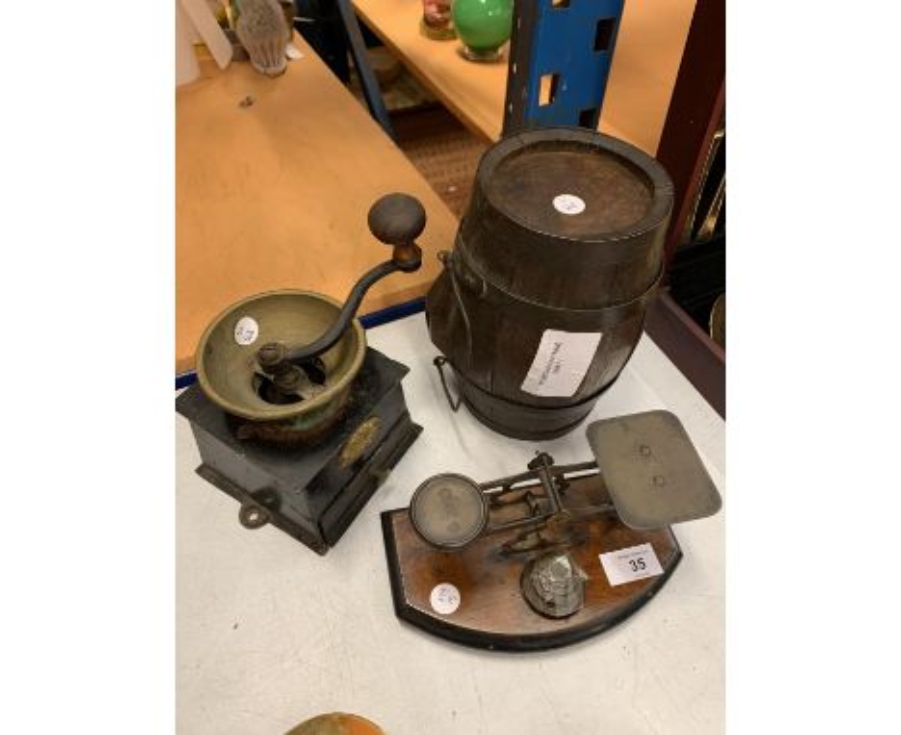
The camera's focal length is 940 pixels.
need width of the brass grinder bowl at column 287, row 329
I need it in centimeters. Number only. 11.5
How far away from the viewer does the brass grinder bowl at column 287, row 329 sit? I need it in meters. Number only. 0.657
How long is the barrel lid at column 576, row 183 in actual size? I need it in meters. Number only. 0.129
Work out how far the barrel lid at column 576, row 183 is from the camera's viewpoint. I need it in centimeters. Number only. 62.6
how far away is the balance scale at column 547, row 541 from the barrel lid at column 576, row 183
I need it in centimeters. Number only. 25.0
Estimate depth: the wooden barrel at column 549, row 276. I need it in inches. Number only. 23.6
